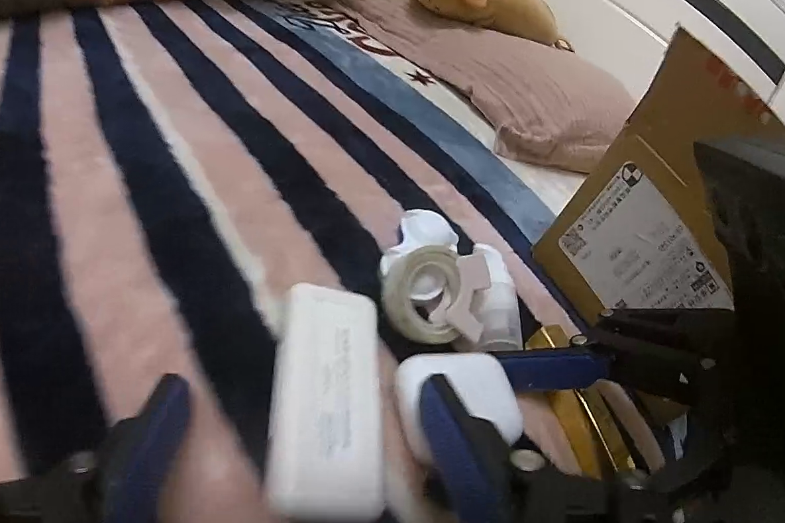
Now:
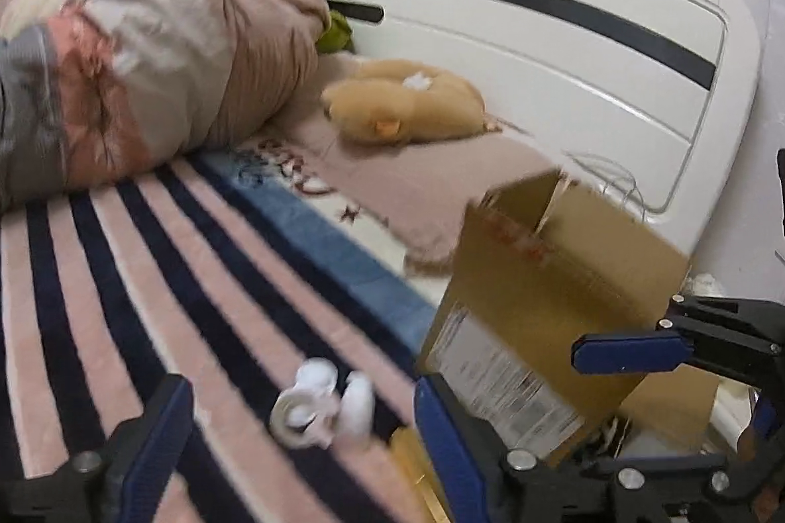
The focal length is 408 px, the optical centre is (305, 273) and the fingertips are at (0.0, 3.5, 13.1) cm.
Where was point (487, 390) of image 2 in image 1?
[647, 284]
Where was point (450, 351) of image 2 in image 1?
[599, 230]
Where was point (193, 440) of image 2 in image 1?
[235, 304]
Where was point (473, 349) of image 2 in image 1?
[635, 232]
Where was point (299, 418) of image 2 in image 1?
[426, 289]
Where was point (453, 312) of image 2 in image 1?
[618, 177]
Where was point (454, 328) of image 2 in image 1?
[617, 196]
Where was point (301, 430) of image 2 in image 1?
[427, 310]
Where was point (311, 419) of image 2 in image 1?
[439, 294]
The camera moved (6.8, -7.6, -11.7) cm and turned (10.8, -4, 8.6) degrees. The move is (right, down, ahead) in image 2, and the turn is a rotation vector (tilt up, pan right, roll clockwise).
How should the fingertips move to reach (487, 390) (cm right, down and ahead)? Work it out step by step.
Match in image 1: (647, 284)
Lens distortion: too large to triangulate
Depth by eye ≈ 27.2 cm
Right of the camera ≈ 13.5 cm
Down from the camera ≈ 8.7 cm
Offset = (right, down, depth) − fingertips = (13.5, 8.7, 27.2) − (0.0, 3.5, 13.1) = (13.5, 5.2, 14.1) cm
Between the fingers? no
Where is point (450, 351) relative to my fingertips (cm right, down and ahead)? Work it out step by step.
Match in image 1: (599, 230)
Lens distortion: too large to triangulate
Depth by eye ≈ 29.7 cm
Right of the camera ≈ 11.2 cm
Down from the camera ≈ 6.0 cm
Offset = (right, down, depth) − fingertips = (11.2, 6.0, 29.7) − (0.0, 3.5, 13.1) = (11.2, 2.5, 16.6) cm
Between the fingers? no
